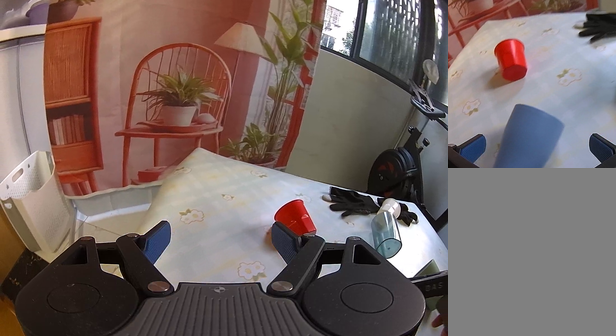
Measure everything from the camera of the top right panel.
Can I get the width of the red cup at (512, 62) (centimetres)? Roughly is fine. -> About 5 centimetres
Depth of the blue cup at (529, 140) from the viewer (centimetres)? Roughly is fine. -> About 17 centimetres
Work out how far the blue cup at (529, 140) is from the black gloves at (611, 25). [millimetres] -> About 329 millimetres
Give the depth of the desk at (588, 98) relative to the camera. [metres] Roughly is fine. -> About 0.25 metres
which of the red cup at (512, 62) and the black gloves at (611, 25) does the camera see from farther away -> The black gloves
